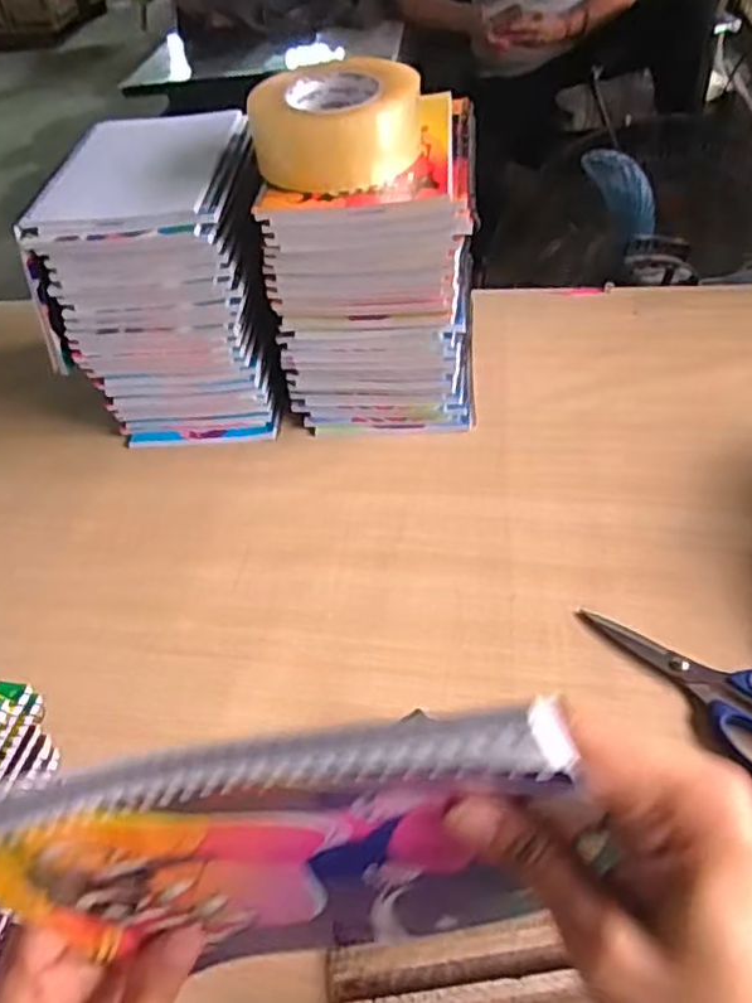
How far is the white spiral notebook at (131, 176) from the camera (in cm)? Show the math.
Edges: (17, 240), (245, 117)
True span ~ 22.5 cm
Span in pixels = sqrt((245 - 17)**2 + (240 - 117)**2) = 259 px
Focal length ~ 760 px
Distance = focal length * true span / span in pixels = 760 * 22.5 / 259 = 66.0 cm
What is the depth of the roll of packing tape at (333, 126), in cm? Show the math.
Edges: (248, 124), (420, 124)
True span ~ 13.4 cm
Span in pixels = 420 - 248 = 172 px
Distance = focal length * true span / span in pixels = 760 * 13.4 / 172 = 59.2 cm
